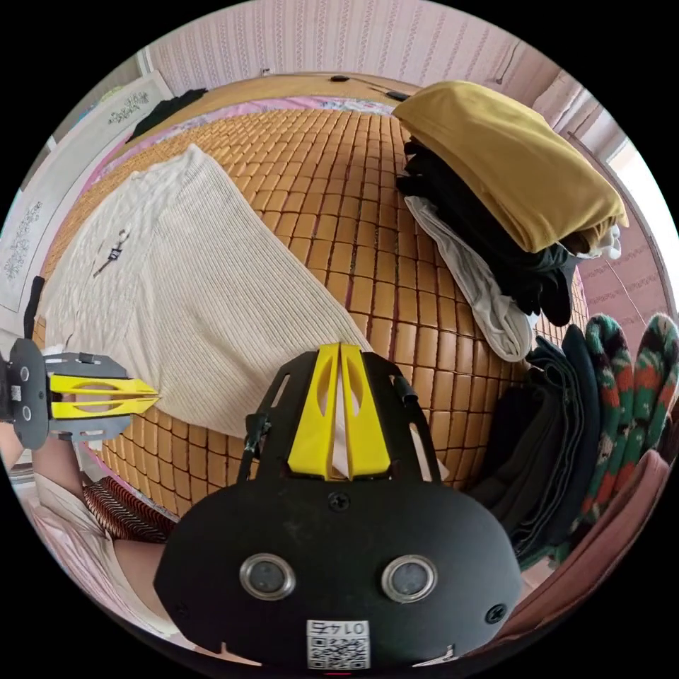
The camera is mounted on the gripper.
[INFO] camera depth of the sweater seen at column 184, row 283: 21.3 cm
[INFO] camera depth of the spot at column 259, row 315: 21.5 cm
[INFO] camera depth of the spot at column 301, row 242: 24.1 cm
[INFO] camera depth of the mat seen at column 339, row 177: 26.7 cm
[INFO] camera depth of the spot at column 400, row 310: 23.2 cm
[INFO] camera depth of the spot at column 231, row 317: 21.1 cm
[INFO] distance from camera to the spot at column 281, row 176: 26.4 cm
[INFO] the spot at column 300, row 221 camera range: 24.7 cm
